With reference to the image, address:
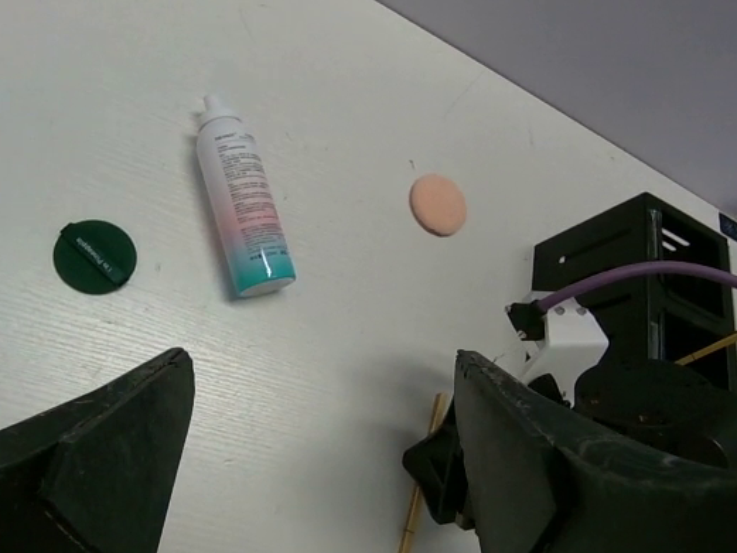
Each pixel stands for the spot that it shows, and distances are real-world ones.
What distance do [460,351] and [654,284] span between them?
34.4 centimetres

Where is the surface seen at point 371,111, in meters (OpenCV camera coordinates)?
(0.002, -0.156, 0.531)

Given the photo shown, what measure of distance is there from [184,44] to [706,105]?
553mm

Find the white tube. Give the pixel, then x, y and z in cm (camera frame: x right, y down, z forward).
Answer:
(244, 198), at (-8.8, -5.5, 39.1)

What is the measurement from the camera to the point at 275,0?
1.694 ft

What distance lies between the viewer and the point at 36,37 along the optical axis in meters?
0.398

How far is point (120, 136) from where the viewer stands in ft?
1.331

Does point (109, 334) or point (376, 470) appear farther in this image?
point (376, 470)

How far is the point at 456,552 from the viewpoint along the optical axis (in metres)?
0.432

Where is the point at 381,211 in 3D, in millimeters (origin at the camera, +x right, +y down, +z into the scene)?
(11, -58, 500)

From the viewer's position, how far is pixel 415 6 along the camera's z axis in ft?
1.911

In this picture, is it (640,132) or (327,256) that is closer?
(327,256)

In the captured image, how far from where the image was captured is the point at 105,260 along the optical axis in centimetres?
36.3

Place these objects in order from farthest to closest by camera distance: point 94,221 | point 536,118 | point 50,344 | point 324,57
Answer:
point 536,118 > point 324,57 > point 94,221 > point 50,344

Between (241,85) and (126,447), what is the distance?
1.383ft

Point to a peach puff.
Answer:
(439, 204)

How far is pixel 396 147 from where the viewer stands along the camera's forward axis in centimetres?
53.3

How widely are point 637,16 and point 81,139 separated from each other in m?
0.514

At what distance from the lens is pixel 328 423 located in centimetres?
41.5

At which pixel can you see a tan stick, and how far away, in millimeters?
(713,348), 463 millimeters
